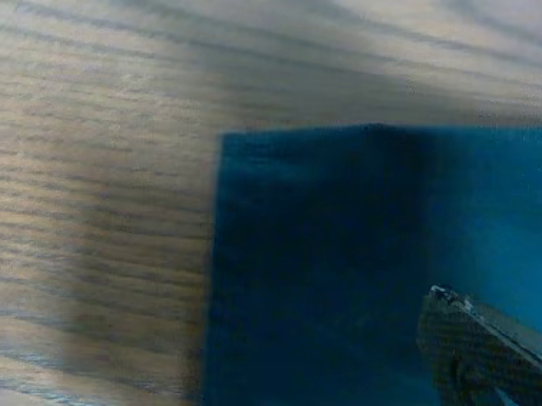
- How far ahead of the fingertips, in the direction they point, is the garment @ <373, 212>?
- 3.3 inches.
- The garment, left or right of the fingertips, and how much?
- 2.7 inches right.
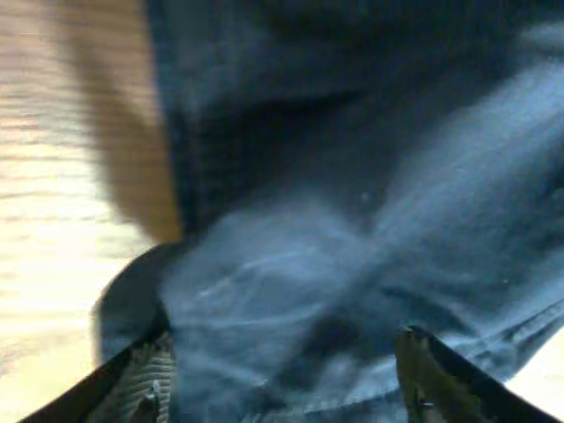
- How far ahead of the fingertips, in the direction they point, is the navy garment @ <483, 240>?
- 2.2 inches.
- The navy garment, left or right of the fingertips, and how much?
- 3.0 inches right.
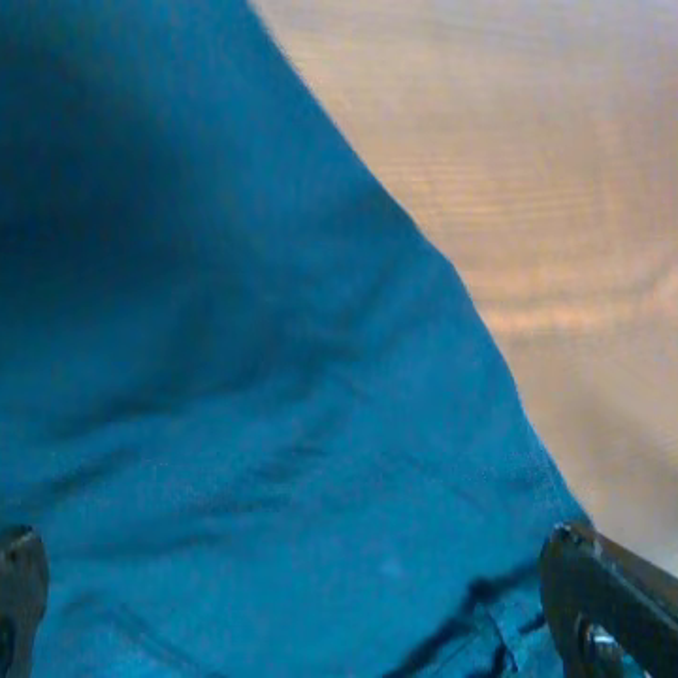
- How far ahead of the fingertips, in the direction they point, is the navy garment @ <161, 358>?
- 5.7 inches.
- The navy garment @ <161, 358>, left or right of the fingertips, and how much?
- 2.1 inches left.
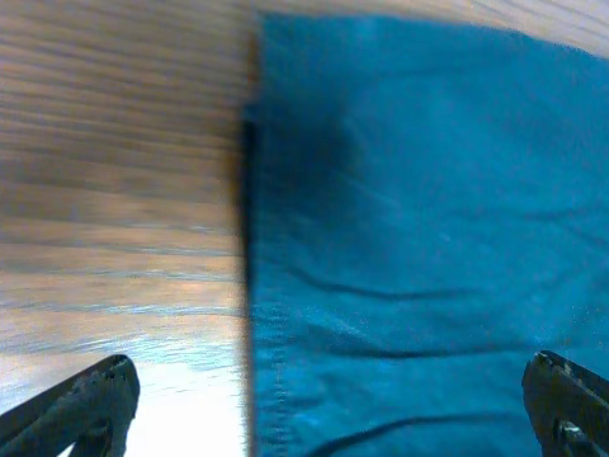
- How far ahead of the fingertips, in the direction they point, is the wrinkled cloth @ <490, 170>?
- 6.7 inches.
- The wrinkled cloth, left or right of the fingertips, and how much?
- 3.8 inches right.
